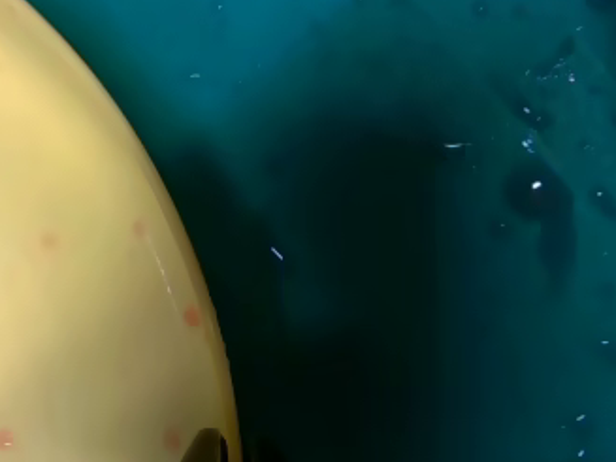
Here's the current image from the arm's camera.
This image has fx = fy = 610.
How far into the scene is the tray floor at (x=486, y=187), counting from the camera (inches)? 3.6
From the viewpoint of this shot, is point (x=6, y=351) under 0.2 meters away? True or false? true
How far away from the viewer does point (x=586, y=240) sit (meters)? 0.092
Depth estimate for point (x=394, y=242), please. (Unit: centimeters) 9.4
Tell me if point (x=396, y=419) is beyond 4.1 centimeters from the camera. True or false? true
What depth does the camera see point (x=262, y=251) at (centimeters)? 9.7
